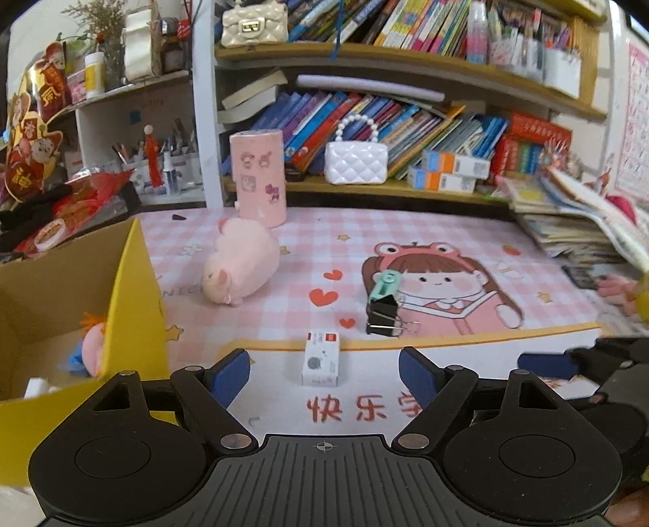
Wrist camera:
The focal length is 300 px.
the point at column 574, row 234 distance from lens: 411 millimetres.
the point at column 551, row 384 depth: 237 millimetres.
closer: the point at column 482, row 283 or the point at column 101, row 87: The point at column 482, row 283.
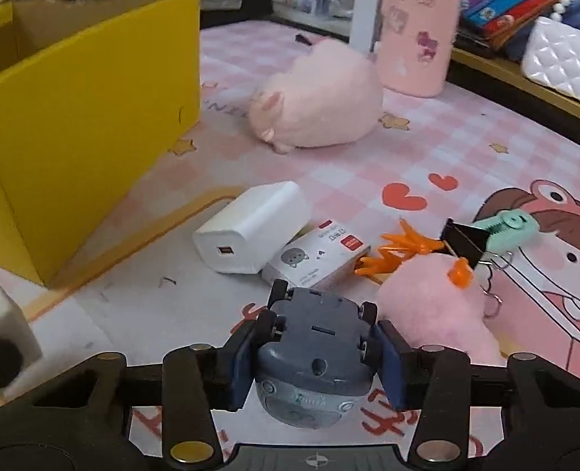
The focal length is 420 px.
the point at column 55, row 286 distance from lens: 212 millimetres.
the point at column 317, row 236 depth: 233 millimetres.
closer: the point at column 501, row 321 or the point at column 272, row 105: The point at column 501, row 321.
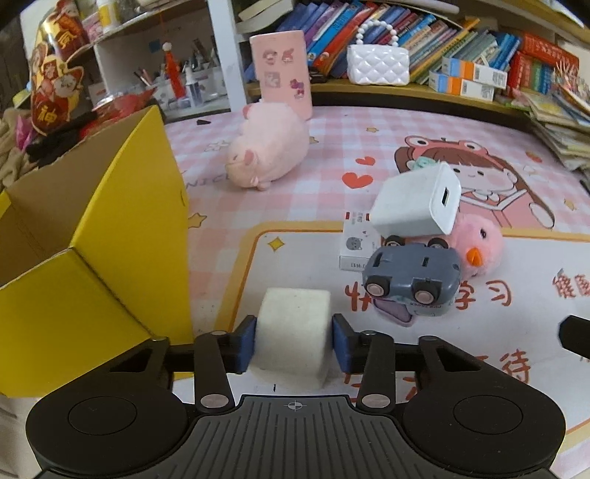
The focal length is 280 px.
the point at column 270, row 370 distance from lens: 131 millimetres.
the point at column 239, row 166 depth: 262 millimetres.
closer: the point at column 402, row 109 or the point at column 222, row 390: The point at column 222, row 390.
